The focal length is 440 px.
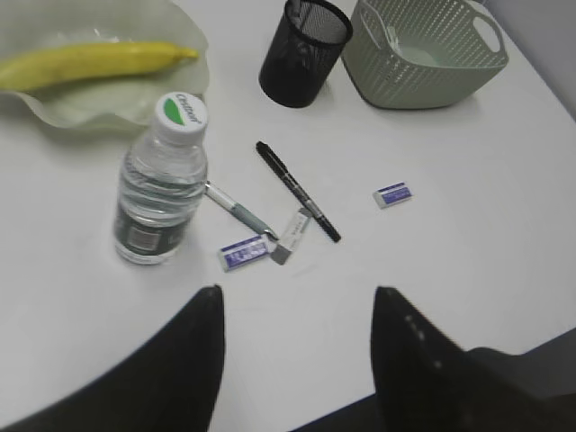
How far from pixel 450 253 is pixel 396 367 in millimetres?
442

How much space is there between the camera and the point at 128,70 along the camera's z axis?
0.456 meters

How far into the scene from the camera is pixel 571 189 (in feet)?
2.146

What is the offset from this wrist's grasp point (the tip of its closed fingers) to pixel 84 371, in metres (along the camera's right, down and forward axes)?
(-0.150, 0.088, 0.202)

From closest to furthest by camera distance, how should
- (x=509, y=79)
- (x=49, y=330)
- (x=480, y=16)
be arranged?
(x=49, y=330) → (x=480, y=16) → (x=509, y=79)

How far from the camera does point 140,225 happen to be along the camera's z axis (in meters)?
0.317

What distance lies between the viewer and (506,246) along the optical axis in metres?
0.545

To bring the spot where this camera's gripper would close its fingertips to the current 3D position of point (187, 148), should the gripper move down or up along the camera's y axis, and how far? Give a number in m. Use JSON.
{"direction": "up", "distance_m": 0.066}

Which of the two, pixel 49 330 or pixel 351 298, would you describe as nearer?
pixel 49 330

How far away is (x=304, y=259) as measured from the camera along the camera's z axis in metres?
0.436

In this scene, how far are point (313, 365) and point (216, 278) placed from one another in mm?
113

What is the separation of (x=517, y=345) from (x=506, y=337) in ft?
0.048

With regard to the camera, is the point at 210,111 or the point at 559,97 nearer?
the point at 210,111

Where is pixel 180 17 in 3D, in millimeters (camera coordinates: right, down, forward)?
(-116, -196, 480)

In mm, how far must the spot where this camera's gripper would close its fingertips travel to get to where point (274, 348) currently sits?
276

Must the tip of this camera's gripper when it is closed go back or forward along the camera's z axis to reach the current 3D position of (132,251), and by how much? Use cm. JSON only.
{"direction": "forward", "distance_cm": 23.4}

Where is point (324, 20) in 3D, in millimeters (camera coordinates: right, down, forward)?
(42, -208, 515)

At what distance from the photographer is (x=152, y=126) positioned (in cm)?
26.1

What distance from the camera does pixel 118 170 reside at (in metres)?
0.417

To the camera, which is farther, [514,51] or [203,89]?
[514,51]

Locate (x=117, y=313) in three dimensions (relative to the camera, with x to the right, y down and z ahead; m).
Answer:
(-0.134, 0.090, 0.350)

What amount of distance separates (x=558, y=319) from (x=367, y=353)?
0.258 m

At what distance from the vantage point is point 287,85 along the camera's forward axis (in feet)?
1.691

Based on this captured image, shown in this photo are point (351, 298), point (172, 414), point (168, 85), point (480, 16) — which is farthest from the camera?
point (480, 16)

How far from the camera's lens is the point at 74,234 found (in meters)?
0.371

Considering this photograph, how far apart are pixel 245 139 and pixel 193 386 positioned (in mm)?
417

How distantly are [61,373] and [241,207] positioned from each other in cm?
19.9
